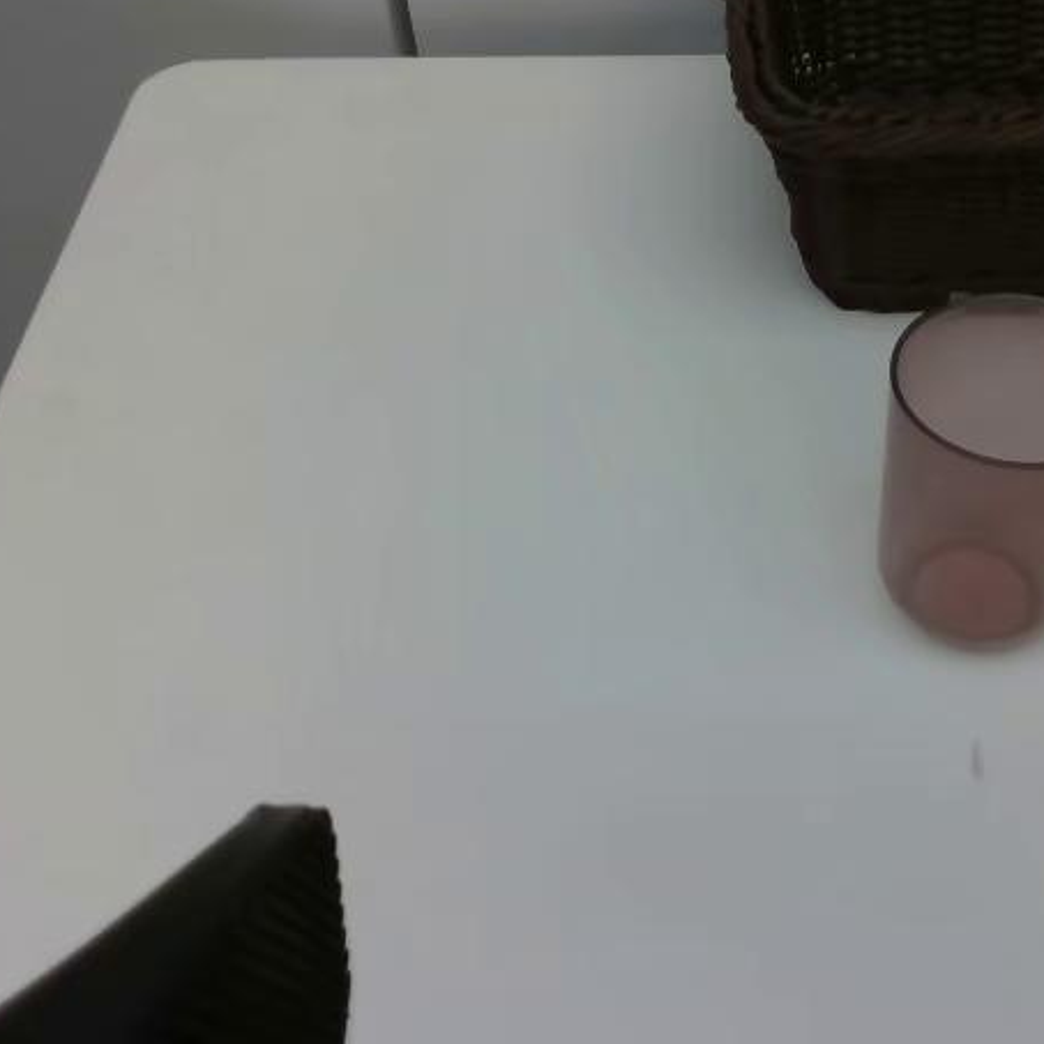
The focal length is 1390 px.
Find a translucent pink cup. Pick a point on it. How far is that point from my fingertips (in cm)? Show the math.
Where the fingertips would meet: at (758, 840), depth ≈ 12.4 cm
Translucent pink cup: at (1017, 392), depth ≈ 40.7 cm
Ahead = object depth − fingertip depth = 40.7 − 12.4 = 28.3 cm
Right of the fingertips ≈ 8.3 cm
Down from the fingertips ≈ -6.1 cm
Distance = √(ahead² + right² + down²) = √(28.3² + 8.3² + (-6.1)²) = 30.1 cm
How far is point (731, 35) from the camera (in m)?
0.50
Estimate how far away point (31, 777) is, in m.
0.41
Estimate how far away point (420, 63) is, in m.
0.64
